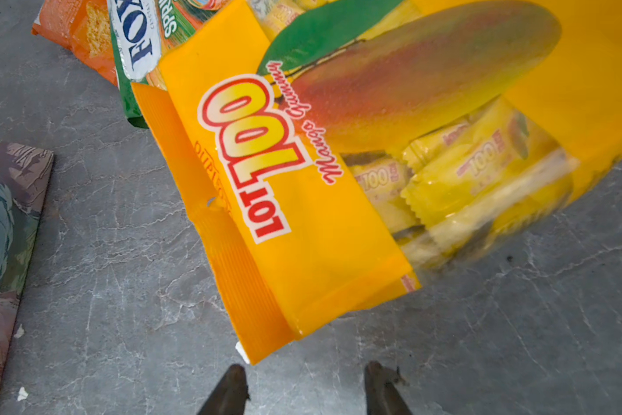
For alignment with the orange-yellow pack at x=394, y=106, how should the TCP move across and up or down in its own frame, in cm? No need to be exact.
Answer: right: 3, then up: 7
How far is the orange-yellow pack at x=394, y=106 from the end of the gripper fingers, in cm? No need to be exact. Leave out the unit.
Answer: 9
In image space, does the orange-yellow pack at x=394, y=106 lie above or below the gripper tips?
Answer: above
